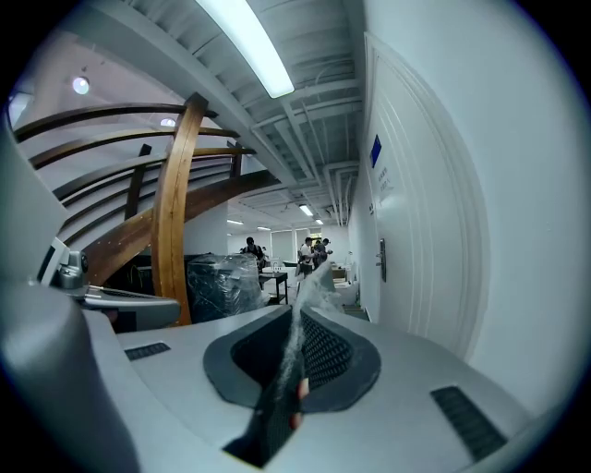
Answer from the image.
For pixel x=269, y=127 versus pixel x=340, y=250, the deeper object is pixel x=340, y=250.
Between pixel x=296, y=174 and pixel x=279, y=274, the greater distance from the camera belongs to pixel x=279, y=274.
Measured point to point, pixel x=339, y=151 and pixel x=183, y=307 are 241 cm apart.
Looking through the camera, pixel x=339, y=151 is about 182 cm away.
